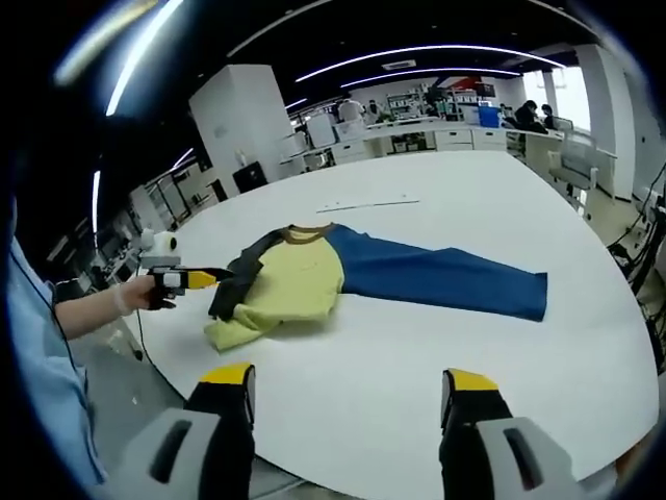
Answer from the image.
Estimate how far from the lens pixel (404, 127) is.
Close to 234.8 centimeters.

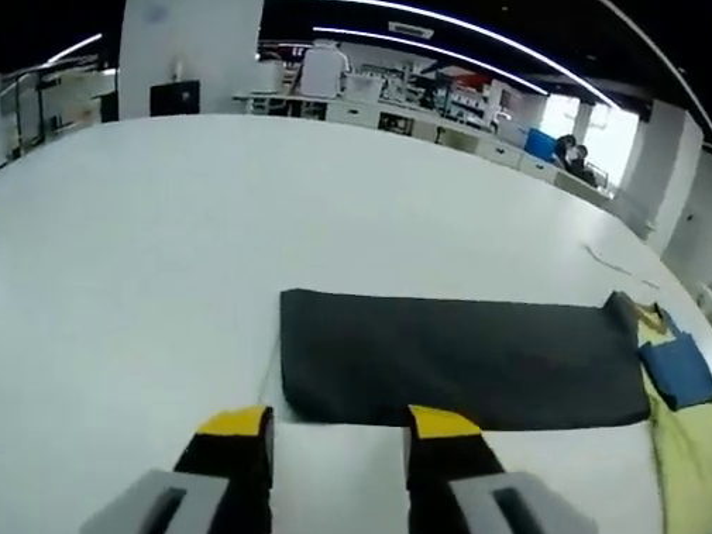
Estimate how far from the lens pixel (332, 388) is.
Close to 13.5 centimeters.

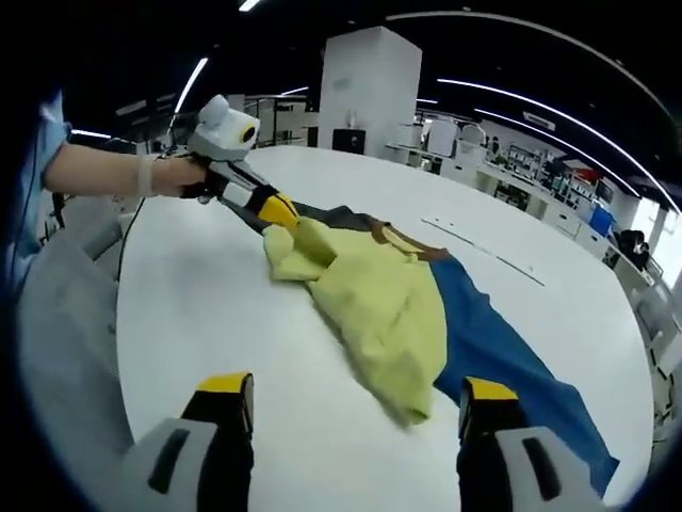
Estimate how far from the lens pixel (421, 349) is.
Close to 18.6 centimeters.

